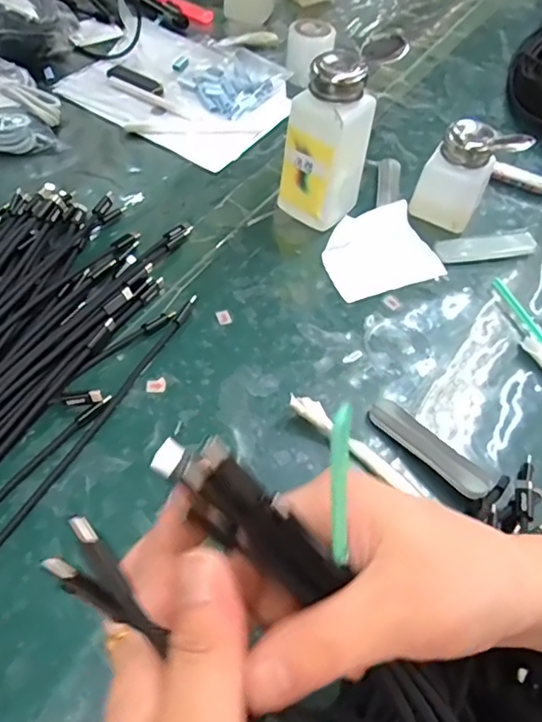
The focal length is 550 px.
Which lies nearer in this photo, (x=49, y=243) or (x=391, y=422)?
(x=391, y=422)

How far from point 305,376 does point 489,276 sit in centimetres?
18.6

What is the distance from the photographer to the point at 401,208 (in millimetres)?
472

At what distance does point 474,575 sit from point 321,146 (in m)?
0.327

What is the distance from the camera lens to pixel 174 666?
14.3 centimetres

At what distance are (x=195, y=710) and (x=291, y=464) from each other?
211mm

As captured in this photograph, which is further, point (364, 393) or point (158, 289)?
point (158, 289)

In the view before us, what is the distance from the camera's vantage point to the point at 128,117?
546mm

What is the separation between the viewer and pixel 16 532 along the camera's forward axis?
0.307 m

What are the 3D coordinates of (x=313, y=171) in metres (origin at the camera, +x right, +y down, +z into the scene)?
(0.033, -0.147, 0.427)

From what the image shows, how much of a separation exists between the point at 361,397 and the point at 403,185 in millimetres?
248

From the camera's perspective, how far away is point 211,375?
0.376m

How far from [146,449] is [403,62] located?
56.9cm

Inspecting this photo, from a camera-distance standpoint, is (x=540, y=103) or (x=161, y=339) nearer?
(x=161, y=339)

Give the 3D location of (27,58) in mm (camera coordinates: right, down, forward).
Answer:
(-267, -332, 603)

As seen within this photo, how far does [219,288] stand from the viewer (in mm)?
423

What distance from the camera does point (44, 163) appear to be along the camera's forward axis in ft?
1.639

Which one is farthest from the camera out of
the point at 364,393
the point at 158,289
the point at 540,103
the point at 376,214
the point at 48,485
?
the point at 540,103

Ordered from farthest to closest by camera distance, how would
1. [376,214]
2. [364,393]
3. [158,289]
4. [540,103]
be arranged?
[540,103]
[376,214]
[158,289]
[364,393]

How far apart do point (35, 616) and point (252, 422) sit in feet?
0.527

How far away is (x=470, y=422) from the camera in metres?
0.368

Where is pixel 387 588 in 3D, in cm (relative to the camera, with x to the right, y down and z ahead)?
(3.5, 6.8, 16.4)

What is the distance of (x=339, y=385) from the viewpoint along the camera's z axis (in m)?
0.376
